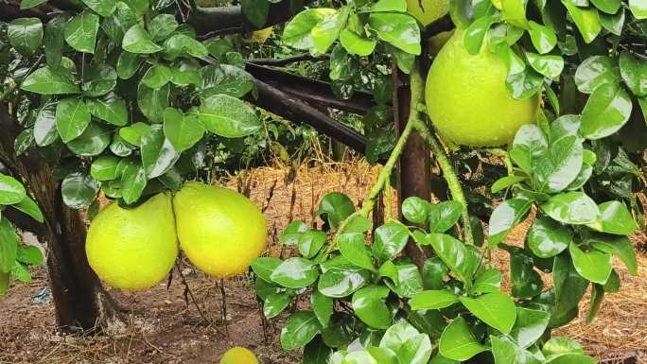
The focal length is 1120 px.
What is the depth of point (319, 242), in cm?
161.9
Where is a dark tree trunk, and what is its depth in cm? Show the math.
Location: (411, 163)
Endpoints: (394, 66), (421, 268)
Size in the image = √((421 - 394)² + (268 - 66)²) = 204 px
True size ≈ 35.1 cm
Depth = focal length · true size / size in the image = 1120 · 35.1 / 204 = 192.7 cm
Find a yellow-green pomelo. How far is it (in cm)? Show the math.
Location: (474, 97)
Endpoints: (437, 56), (512, 140)
Size in the image = √((512 - 437)² + (140 - 56)²) = 113 px
True size ≈ 15.9 cm
Depth = focal length · true size / size in the image = 1120 · 15.9 / 113 = 157.6 cm
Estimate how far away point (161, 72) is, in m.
1.651
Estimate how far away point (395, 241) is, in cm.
153.7
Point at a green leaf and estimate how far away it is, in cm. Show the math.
Location: (228, 116)
Endpoints: (200, 108), (260, 127)
Size in the image = √((260 - 200)² + (127 - 108)²) = 63 px
True size ≈ 9.3 cm
Depth = focal length · true size / size in the image = 1120 · 9.3 / 63 = 165.3 cm
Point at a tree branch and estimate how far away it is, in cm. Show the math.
Location: (310, 89)
Endpoints: (245, 68), (370, 108)
Size in the image = √((370 - 245)² + (108 - 68)²) = 131 px
True size ≈ 30.9 cm
Depth = focal length · true size / size in the image = 1120 · 30.9 / 131 = 264.2 cm
